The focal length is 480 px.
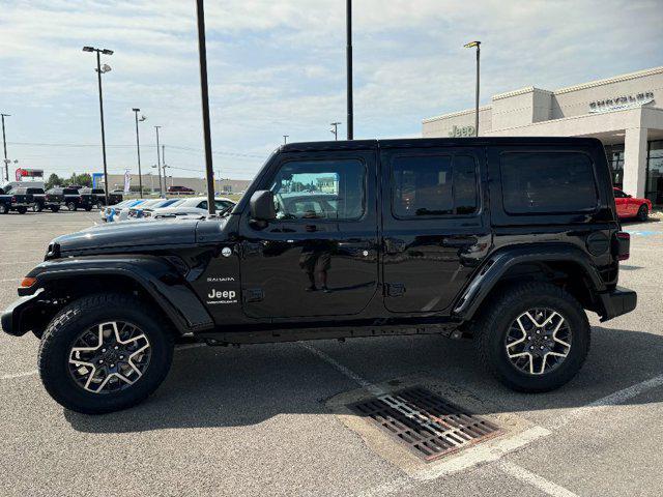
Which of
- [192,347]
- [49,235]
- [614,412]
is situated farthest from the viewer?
[49,235]

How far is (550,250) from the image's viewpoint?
3.96m

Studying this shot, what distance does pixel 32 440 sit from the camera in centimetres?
328

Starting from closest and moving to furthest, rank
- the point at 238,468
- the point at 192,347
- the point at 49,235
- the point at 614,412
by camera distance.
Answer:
the point at 238,468, the point at 614,412, the point at 192,347, the point at 49,235

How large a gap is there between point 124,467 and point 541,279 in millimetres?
3552

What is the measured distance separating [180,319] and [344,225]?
4.82ft

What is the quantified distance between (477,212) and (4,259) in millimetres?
12011

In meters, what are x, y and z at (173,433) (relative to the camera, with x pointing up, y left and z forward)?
(-1.29, 1.10, 3.38)

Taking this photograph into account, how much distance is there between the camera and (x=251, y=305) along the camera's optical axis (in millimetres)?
3859

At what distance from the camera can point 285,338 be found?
391cm

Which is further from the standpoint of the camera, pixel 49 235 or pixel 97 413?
pixel 49 235

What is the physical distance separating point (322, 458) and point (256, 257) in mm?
1562

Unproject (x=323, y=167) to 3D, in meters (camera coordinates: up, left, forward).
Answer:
(0.66, 0.06, 3.94)

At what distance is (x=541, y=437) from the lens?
326 cm

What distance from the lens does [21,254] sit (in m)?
12.8

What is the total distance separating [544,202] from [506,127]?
3298 centimetres

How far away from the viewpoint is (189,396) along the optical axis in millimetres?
4008

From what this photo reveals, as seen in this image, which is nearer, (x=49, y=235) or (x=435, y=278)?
(x=435, y=278)

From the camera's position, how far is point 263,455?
308 cm

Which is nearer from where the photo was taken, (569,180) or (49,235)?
(569,180)

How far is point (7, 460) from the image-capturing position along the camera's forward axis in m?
3.04

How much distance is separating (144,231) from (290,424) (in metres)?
1.88

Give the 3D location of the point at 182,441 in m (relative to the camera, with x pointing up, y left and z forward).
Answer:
(-1.31, 1.01, 3.27)
